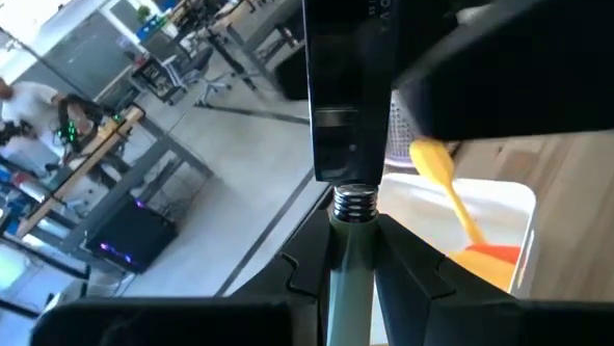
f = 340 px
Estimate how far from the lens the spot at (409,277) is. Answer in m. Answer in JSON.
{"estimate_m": 0.07}
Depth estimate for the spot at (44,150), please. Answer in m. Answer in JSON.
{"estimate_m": 2.76}
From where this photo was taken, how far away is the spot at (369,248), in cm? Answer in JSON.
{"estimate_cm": 9}
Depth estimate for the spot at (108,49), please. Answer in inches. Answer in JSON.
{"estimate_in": 145}
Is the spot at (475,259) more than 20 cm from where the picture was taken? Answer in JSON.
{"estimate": true}
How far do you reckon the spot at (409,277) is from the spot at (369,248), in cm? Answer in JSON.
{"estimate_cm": 3}
